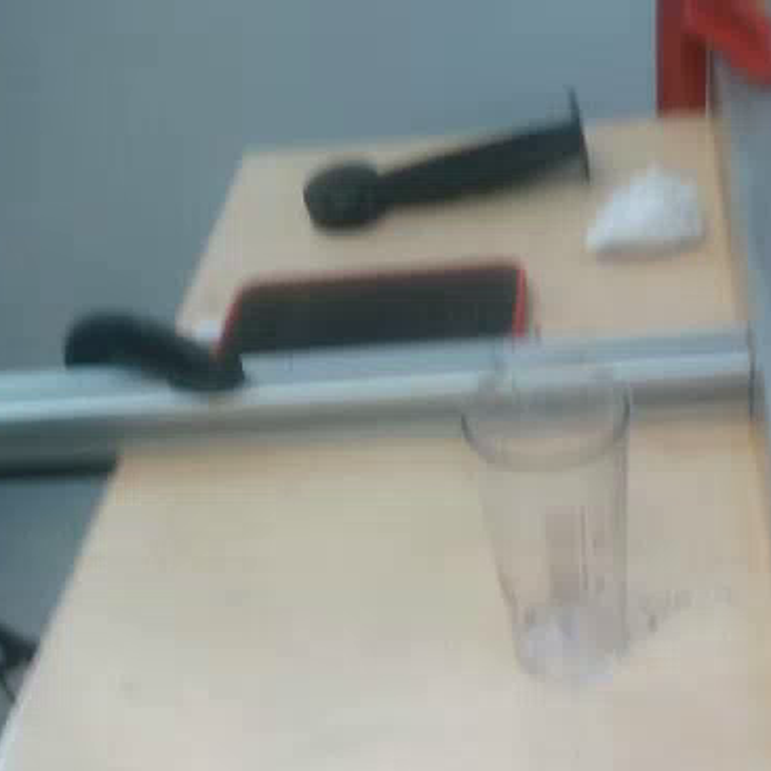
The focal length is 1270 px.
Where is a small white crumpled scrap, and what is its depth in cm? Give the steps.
Location: (649, 211)
Endpoints: (597, 211), (700, 211)
Apparent size = 700 − 597 = 103 px
Actual size ≈ 5.1 cm
Depth = focal length × actual size ÷ apparent size = 1270 × 5.1 ÷ 103 = 62.9 cm
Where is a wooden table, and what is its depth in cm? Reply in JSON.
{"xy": [287, 727], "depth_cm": 46.0}
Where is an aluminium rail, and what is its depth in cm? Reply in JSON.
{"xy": [266, 399], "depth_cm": 56.3}
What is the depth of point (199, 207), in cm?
141.4
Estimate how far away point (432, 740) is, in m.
0.446
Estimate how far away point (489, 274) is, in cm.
62.2
